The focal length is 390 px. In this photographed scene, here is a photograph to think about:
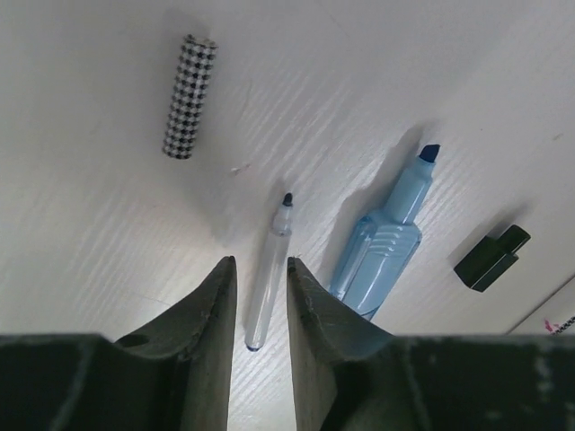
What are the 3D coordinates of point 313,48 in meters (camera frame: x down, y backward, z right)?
(-0.050, -0.115, 0.007)

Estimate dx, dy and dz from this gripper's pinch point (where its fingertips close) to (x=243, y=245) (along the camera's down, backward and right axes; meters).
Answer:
(-0.006, -0.006, -0.008)

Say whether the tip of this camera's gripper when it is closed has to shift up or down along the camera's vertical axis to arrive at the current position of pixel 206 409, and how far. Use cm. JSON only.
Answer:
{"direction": "down", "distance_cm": 1.7}

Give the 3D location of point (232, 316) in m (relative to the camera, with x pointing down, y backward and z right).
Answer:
(0.032, -0.123, -0.018)

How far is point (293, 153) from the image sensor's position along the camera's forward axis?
134 millimetres

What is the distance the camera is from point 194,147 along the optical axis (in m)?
0.126

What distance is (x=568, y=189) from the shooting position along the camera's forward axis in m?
0.172

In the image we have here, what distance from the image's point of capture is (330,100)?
0.126 m

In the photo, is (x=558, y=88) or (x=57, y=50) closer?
(x=57, y=50)

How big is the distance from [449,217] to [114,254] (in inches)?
5.45

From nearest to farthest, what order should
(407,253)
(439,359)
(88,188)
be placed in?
(439,359), (88,188), (407,253)

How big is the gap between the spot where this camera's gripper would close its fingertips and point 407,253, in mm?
59

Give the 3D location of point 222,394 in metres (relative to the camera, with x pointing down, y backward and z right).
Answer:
(0.045, -0.095, -0.016)

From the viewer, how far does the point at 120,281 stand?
15.4 centimetres

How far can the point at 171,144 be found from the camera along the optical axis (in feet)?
0.383

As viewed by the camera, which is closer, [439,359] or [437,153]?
[439,359]

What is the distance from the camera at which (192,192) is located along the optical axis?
136 millimetres

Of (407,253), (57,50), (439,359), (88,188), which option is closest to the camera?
(439,359)

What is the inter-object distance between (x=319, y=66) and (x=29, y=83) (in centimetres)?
8.4

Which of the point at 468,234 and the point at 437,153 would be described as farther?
the point at 468,234

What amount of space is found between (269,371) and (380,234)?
111mm

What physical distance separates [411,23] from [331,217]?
72mm

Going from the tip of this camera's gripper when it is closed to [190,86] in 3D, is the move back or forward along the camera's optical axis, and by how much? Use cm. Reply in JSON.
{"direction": "back", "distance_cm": 4.1}

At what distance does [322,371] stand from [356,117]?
95mm

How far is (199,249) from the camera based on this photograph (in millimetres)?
152

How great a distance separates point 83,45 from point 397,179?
11.4 centimetres

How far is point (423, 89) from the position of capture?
5.12 inches
